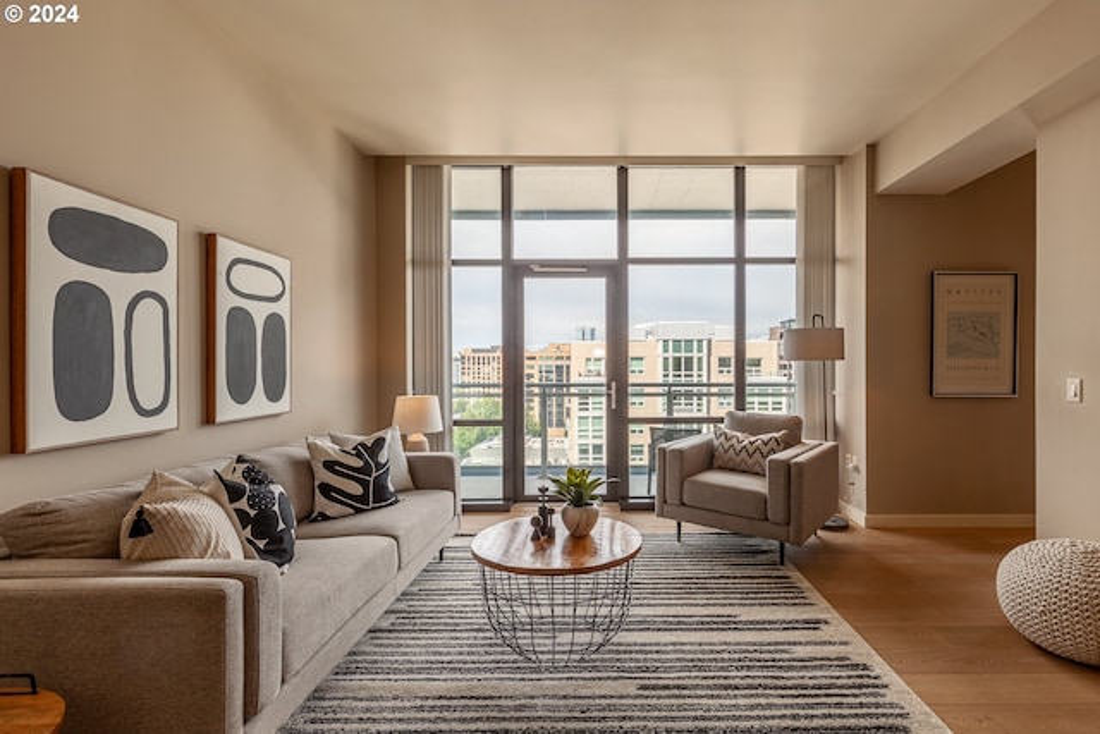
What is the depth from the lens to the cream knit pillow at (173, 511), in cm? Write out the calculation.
Edges: (118, 543), (243, 543)
True size parallel to the image plane ≈ 38.2 cm
Size in the image = 243 - 118 = 125 px
Focal length ≈ 580 px
Distance from the camera = focal length × true size / size in the image = 580 × 38.2 / 125 = 177.2 cm
